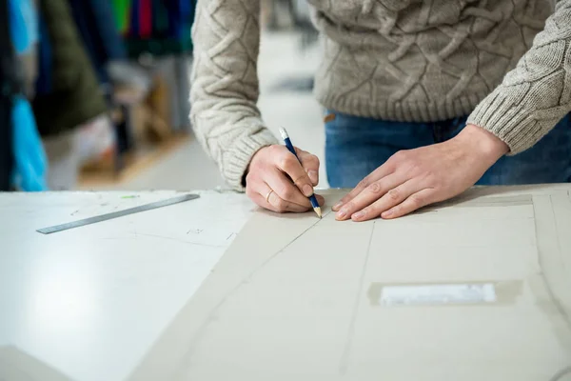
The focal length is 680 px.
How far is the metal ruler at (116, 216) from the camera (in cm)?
96.4
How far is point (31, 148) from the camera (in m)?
1.98
